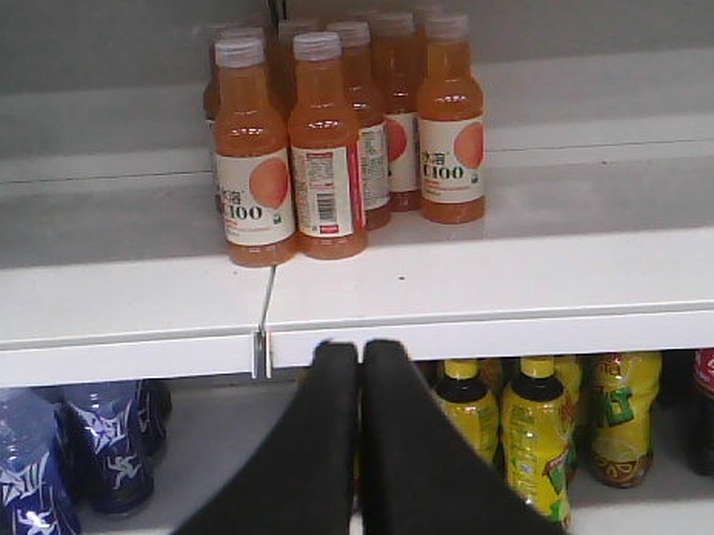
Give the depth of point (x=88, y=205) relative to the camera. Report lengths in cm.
~85.2 centimeters.
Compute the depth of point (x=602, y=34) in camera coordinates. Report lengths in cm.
~82.7 centimeters.
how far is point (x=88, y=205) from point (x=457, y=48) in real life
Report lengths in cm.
~44.7 centimeters.
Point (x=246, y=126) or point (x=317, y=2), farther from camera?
Point (x=317, y=2).
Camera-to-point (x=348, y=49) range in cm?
~66.1 centimeters.
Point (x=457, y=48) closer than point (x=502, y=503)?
No.
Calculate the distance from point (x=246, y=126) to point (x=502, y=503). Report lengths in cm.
~58.6 centimeters.
